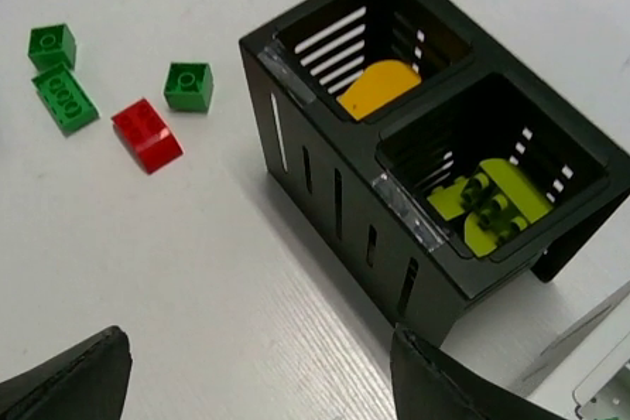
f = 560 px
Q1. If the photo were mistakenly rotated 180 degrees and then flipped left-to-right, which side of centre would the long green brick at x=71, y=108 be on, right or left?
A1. left

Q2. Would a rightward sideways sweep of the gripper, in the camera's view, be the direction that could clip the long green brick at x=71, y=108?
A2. no

